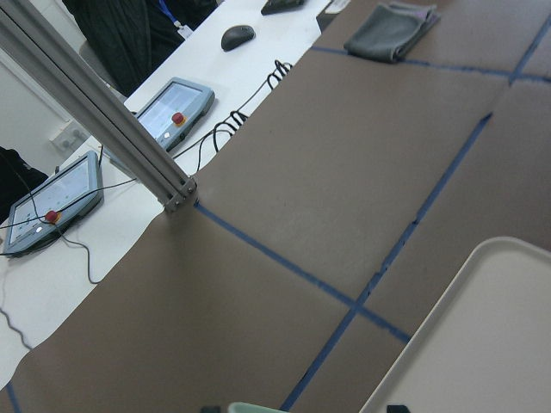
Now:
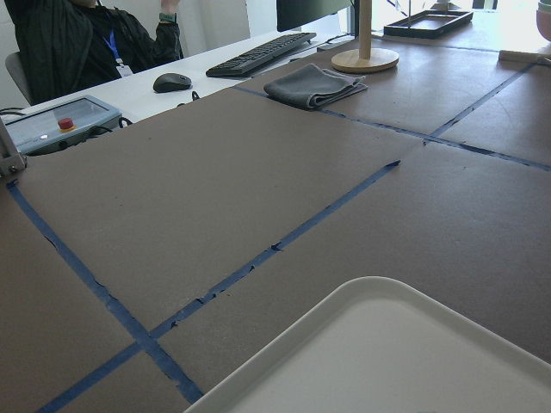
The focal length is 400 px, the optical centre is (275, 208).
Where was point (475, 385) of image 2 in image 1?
out of view
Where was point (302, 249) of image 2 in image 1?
[435, 219]
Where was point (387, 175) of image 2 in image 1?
[484, 130]
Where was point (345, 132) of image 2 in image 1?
[435, 86]
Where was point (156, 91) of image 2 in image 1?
[224, 50]
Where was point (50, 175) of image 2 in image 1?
[215, 187]
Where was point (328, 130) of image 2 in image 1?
[418, 86]
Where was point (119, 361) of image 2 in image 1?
[347, 322]
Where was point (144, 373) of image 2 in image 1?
[366, 327]
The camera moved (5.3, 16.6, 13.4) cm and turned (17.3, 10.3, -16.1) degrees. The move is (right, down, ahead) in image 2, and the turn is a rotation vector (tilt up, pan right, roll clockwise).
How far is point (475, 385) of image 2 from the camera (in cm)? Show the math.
In image 1: out of view, so can't triangulate
Depth ≈ 22.8 cm
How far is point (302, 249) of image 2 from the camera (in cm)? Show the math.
In image 1: (435, 219)
Lens distortion: small
With the camera's turn undone = (435, 219) rotated by (-17.3, -10.3, 16.1) degrees = (338, 375)
Parallax in y = 375 - 249 = 126 px
Pixels from centre = 375 - 208 = 167 px
Depth = (focal length · move down - pixels from centre · move ahead) / parallax = (400 · 16.6 - 167 · 13.4) / 126 = (6640 - 2237.8) / 126 = 4402.2 / 126 = 34.9 cm
